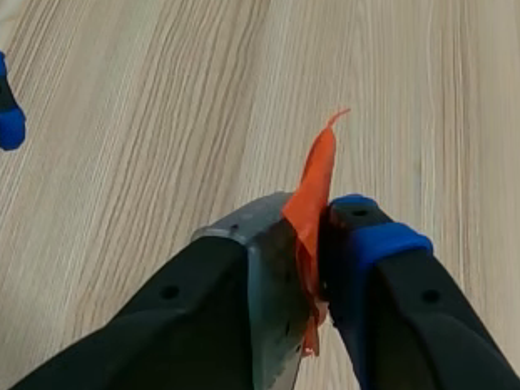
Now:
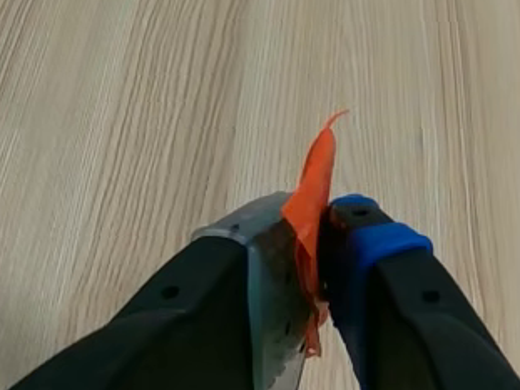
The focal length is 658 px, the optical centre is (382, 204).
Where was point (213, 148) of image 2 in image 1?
[221, 165]
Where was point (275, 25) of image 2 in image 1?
[287, 49]
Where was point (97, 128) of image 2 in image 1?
[112, 137]
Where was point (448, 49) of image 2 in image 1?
[451, 83]
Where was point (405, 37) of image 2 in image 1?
[410, 69]
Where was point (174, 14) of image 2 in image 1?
[192, 30]
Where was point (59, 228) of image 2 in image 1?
[69, 234]
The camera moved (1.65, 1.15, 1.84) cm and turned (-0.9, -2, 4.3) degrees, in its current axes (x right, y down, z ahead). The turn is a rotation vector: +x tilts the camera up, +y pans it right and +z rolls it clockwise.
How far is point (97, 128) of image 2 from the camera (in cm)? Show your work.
Match in image 1: (112, 137)
Lens distortion: small
Without the rotation = (112, 137) rotated by (0.9, 2, -4.3) degrees = (134, 147)
Shift in x = 134 - 97 = 37 px
Pixels from centre = 134 - 382 = -248 px
Depth = (focal length · move right - pixels from centre · move ahead) / shift = (658 · 1.65 - (-248) · 1.84) / 37 = (1085.7 - (-456.32)) / 37 = 1542.02 / 37 = 41.7 cm
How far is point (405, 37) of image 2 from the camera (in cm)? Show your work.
Match in image 1: (410, 69)
Lens distortion: small
Without the rotation = (410, 69) rotated by (0.9, 2, -4.3) degrees = (423, 55)
Shift in x = 423 - 405 = 18 px
Pixels from centre = 423 - 382 = 41 px
Depth = (focal length · move right - pixels from centre · move ahead) / shift = (658 · 1.65 - 41 · 1.84) / 18 = (1085.7 - 75.44) / 18 = 1010.26 / 18 = 56.1 cm
